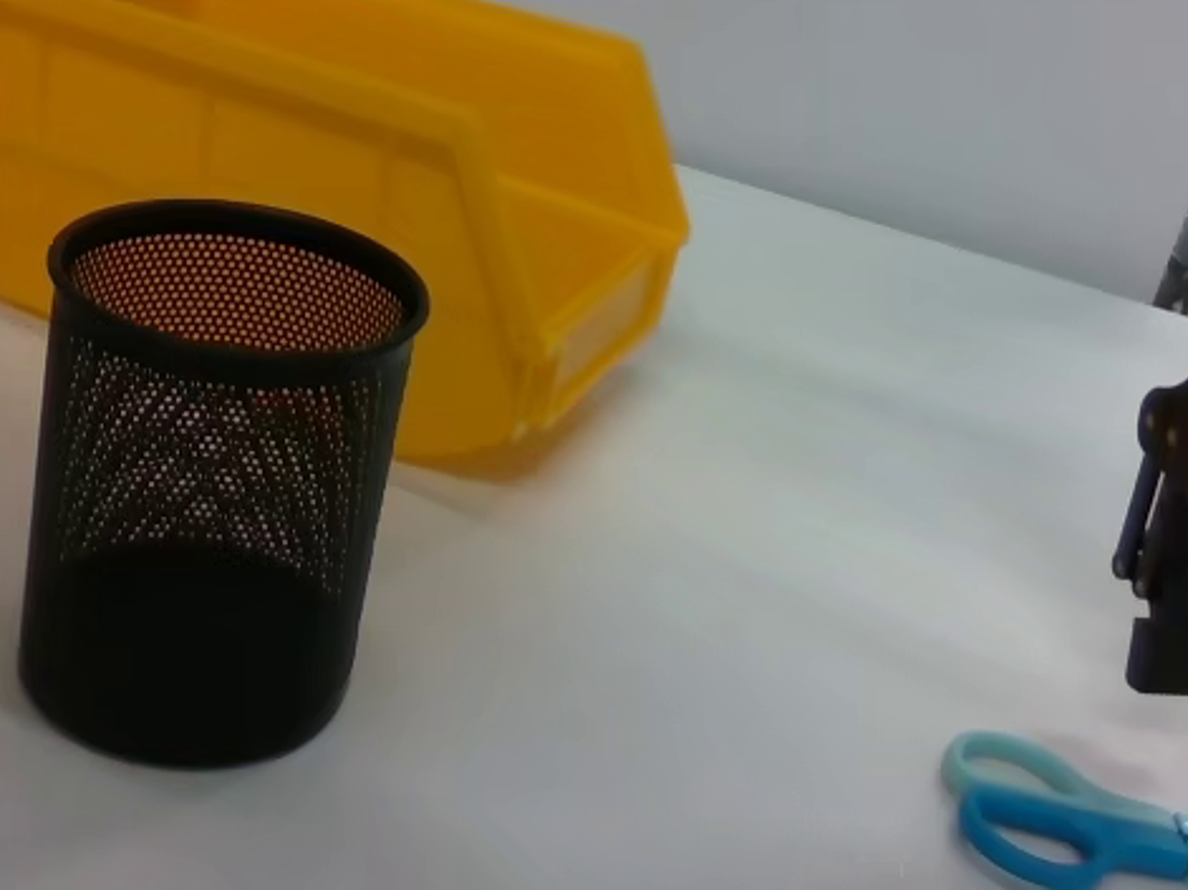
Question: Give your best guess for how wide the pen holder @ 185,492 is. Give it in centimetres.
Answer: 7.4 centimetres

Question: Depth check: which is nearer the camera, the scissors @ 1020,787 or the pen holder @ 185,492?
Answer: The pen holder

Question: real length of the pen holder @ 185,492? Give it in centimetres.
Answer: 12.8 centimetres

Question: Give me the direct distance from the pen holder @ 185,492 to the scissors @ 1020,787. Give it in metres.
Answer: 0.219 metres

